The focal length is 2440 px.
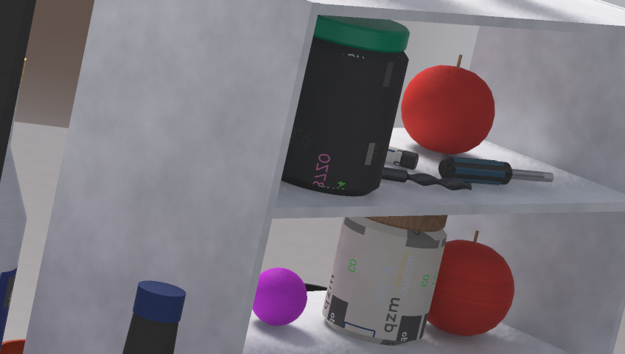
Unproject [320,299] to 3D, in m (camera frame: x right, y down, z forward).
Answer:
(0.006, 0.095, 1.908)

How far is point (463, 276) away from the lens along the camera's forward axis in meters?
1.856

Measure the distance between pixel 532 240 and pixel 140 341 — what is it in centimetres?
53.5

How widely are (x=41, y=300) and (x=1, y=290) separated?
6.2cm

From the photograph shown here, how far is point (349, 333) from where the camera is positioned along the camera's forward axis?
1817mm

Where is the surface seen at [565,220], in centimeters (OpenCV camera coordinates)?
(19.9, 3.4, 191.8)

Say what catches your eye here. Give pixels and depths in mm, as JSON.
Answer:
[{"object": "jar", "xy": [347, 105], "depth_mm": 1623}]

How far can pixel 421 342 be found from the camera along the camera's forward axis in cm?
184.8

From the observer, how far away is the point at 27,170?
6112 mm

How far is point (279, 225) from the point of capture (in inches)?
241.60

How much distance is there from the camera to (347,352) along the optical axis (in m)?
1.777

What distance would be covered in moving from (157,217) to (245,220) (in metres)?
0.083

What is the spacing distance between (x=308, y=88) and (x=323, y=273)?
162.64 inches

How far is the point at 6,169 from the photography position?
1.747 meters

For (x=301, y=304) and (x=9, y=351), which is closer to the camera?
(x=301, y=304)

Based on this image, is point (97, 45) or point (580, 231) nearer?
point (97, 45)

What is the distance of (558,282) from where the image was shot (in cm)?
192.3
